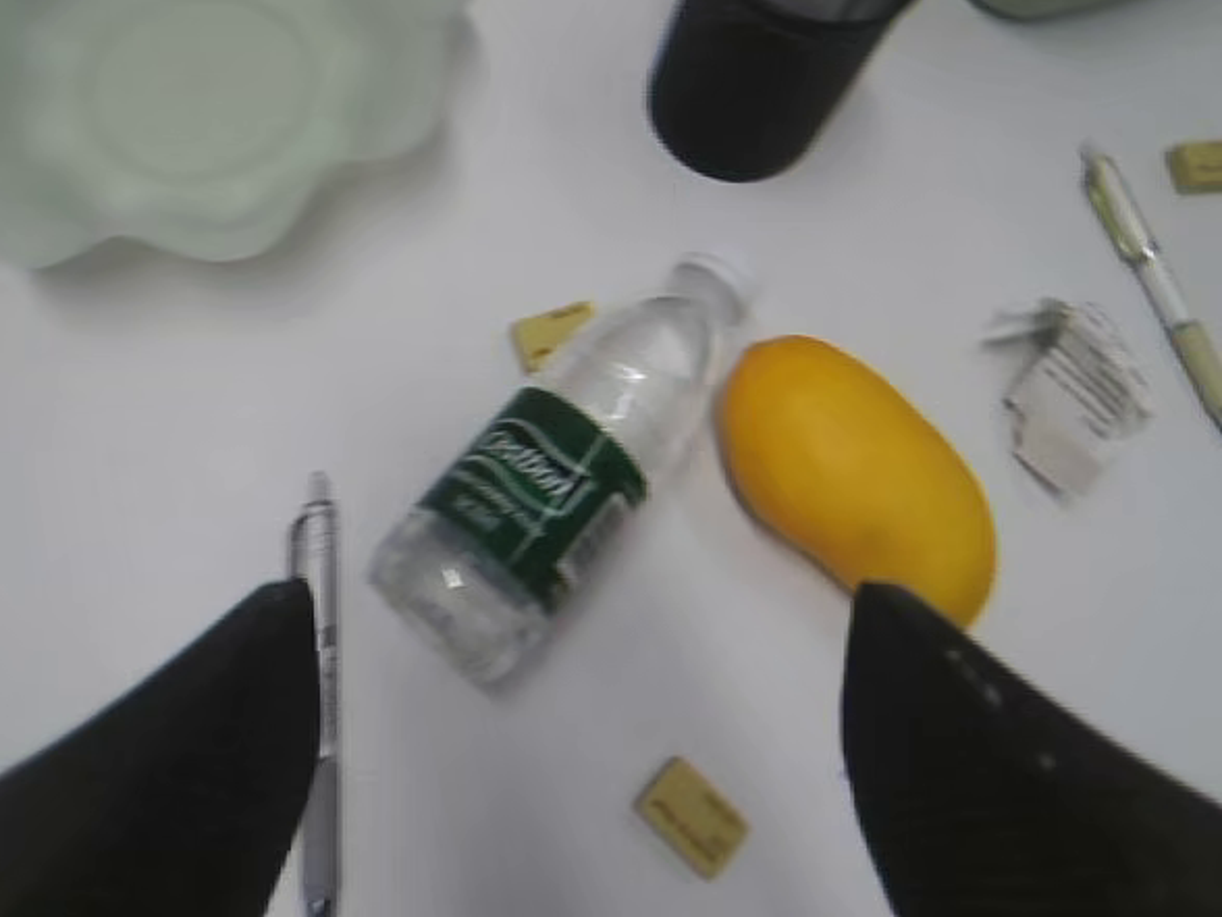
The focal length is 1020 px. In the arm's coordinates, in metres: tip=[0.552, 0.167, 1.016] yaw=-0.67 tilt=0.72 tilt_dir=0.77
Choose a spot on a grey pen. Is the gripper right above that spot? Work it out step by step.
Grey pen: pixel (314, 562)
Spot straight below the gripper: (483, 717)
Offset right in the picture: about -0.060 m
Offset up in the picture: about 0.048 m
Picture right, in the arm's axes = (cos(yaw), sin(yaw)) = (cos(-0.67), sin(-0.67)) = (0.784, -0.621)
Picture up, in the arm's axes = (-sin(yaw), cos(yaw)) = (0.621, 0.784)
Move = offset right * picture right + offset up * picture up = -0.060 * (0.784, -0.621) + 0.048 * (0.621, 0.784) = (-0.017, 0.075) m
Goal = tip + move = (0.552, 0.167) + (-0.017, 0.075) = (0.535, 0.242) m
Length of the move = sqrt((-0.017)^2 + 0.075^2) = 0.077 m
Lined up (within 0.02 m)? 0.077 >= 0.02, so no
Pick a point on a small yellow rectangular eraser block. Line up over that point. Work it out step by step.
Small yellow rectangular eraser block: pixel (684, 807)
Spot straight below the gripper: (483, 717)
Offset right in the picture: about 0.066 m
Offset up in the picture: about -0.027 m
Picture right, in the arm's axes = (cos(yaw), sin(yaw)) = (cos(-0.67), sin(-0.67)) = (0.784, -0.621)
Picture up, in the arm's axes = (-sin(yaw), cos(yaw)) = (0.621, 0.784)
Move = offset right * picture right + offset up * picture up = 0.066 * (0.784, -0.621) + (-0.027) * (0.621, 0.784) = (0.035, -0.062) m
Goal = tip + move = (0.552, 0.167) + (0.035, -0.062) = (0.587, 0.105) m
Length of the move = sqrt(0.035^2 + (-0.062)^2) = 0.071 m
Lined up before moving (within 0.02 m)? 0.071 >= 0.02, so no
